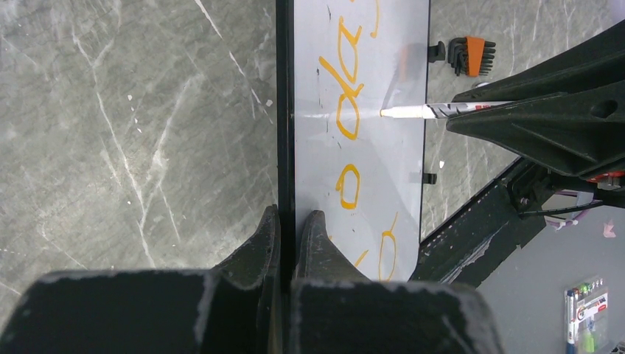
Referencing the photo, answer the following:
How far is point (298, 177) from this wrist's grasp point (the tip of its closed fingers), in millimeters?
27

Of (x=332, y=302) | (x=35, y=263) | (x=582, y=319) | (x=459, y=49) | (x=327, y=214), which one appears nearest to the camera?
(x=332, y=302)

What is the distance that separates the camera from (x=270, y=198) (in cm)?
34.0

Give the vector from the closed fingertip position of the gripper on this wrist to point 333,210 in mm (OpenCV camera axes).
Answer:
(17, -1, 12)

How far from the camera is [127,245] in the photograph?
29.3cm

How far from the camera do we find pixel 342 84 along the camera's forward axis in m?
0.16

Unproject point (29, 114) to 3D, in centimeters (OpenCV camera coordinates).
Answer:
(-23.0, -5.2, 25.6)

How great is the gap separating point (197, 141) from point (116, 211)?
9.6cm

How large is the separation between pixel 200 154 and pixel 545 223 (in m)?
0.54

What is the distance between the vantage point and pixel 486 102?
190 millimetres

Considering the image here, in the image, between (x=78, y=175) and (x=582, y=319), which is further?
(x=582, y=319)

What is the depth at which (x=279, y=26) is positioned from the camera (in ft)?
0.39

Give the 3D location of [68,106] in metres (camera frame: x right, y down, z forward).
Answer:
(-0.205, -0.061, 0.265)

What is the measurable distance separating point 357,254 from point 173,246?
19.8cm

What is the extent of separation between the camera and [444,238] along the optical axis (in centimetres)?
43.8

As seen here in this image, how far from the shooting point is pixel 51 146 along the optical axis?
0.26 m

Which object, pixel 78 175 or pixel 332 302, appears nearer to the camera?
pixel 332 302

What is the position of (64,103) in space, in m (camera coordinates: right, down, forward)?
(-0.207, -0.063, 0.264)

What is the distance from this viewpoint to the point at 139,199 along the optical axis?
0.29 m

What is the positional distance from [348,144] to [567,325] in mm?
654

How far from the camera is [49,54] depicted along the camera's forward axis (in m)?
0.26

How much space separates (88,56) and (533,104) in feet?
1.07

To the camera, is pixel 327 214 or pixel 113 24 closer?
pixel 327 214

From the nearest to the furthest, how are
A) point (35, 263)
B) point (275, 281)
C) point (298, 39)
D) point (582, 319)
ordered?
point (275, 281), point (298, 39), point (35, 263), point (582, 319)

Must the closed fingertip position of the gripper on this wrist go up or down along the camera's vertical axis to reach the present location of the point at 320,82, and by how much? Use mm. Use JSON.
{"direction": "up", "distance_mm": 60}

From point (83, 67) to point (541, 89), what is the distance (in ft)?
1.10

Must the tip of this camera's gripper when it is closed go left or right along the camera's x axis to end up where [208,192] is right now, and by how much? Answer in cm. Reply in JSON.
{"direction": "left", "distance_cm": 9.6}
